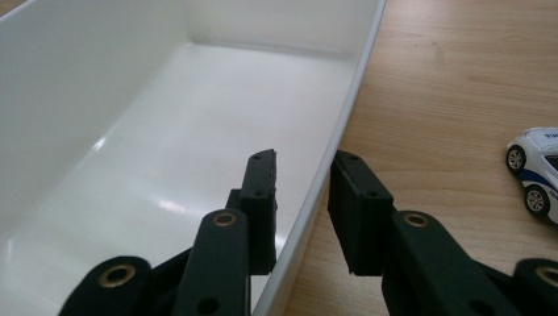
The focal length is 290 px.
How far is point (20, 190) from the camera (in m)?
0.185
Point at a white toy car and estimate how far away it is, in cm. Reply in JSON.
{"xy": [536, 171], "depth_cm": 15.3}
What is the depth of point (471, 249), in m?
0.150
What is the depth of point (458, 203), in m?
0.166
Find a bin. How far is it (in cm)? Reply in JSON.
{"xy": [99, 99], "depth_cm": 22.0}
